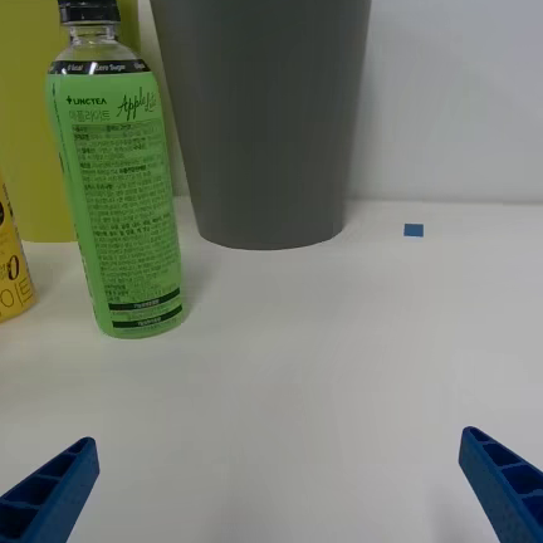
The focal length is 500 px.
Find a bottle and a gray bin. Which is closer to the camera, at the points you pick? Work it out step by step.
Bottle: pixel (106, 115), depth ≈ 26.2 cm
Gray bin: pixel (263, 83), depth ≈ 38.8 cm
Depths: 26.2 < 38.8
Answer: bottle
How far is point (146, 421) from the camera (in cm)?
25.6
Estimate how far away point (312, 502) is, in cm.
20.9
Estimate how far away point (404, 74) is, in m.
0.532
